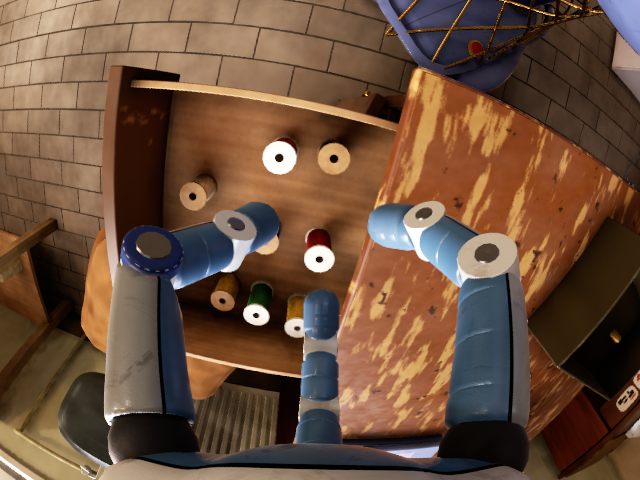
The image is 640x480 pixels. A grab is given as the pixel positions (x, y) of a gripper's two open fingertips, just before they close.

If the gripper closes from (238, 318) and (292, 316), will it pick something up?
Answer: No

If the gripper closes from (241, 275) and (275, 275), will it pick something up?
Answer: No

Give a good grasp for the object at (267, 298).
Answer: [[240, 295], [279, 305]]

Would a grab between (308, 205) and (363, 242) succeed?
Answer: No

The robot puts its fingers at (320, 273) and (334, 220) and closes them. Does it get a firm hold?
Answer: Yes

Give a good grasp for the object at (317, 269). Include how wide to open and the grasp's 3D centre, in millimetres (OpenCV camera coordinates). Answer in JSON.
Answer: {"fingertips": [[295, 247], [340, 245]], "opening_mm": 53, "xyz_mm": [-2, 7, 349]}

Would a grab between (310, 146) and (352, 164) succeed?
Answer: Yes

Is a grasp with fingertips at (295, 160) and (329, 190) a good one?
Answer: No

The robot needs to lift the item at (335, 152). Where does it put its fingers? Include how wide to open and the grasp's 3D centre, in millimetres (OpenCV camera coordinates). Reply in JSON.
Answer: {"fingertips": [[314, 139], [348, 169]], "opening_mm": 51, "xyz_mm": [13, -93, 317]}

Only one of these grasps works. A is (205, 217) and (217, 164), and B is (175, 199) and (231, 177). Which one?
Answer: A

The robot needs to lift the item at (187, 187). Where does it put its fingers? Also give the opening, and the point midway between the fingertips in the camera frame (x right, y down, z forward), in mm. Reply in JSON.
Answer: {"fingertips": [[197, 167], [204, 209]], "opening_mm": 52, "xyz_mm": [-138, -60, 329]}

